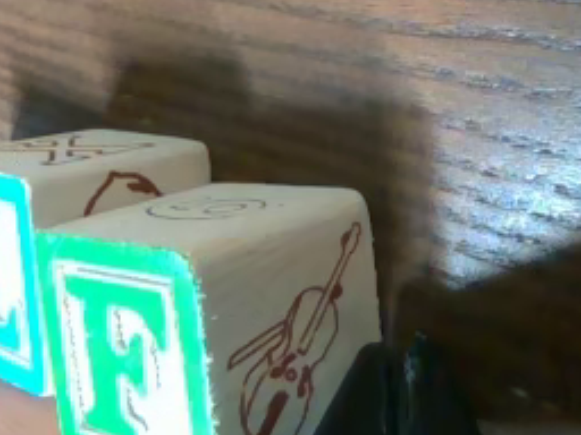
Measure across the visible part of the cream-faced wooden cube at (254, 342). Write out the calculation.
Actual span ≈ 4.0 cm
Edges: (55, 372), (378, 324)
Apparent span = √((378 − 55)² + (372 − 324)²) = 327 px
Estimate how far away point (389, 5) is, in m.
0.09
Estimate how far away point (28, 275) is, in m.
0.09
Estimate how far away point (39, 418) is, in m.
0.16
